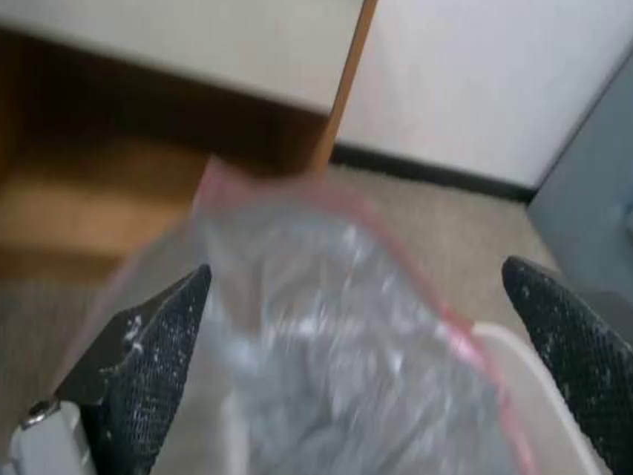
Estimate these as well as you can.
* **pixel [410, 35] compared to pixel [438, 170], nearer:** pixel [410, 35]
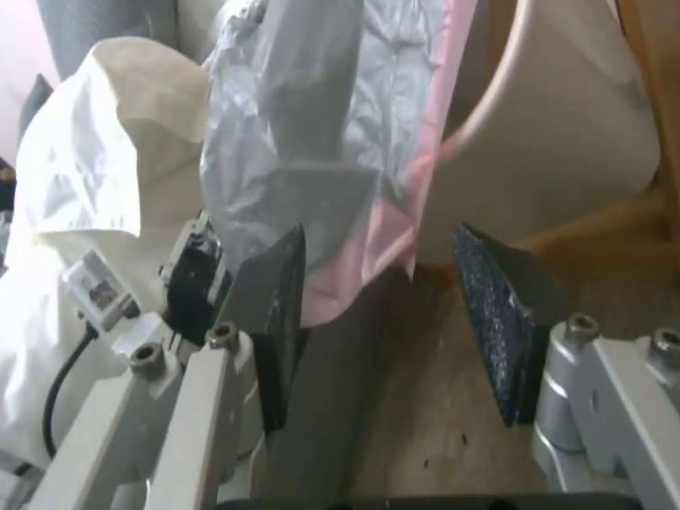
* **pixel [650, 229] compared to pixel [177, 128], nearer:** pixel [177, 128]
